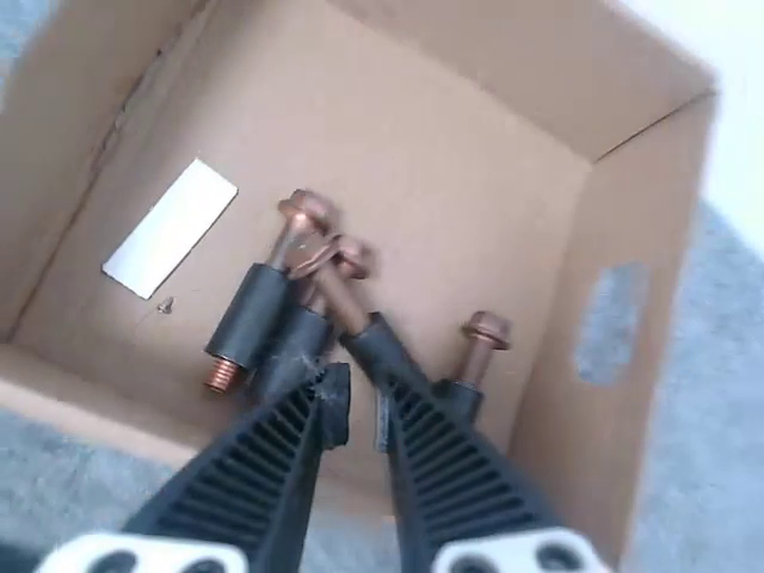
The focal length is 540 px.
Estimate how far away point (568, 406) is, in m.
0.207
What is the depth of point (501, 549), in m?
0.075
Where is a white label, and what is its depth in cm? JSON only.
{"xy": [171, 228], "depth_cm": 18.6}
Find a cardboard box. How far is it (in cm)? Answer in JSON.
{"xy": [621, 167], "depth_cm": 24.0}
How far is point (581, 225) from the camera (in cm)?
24.8
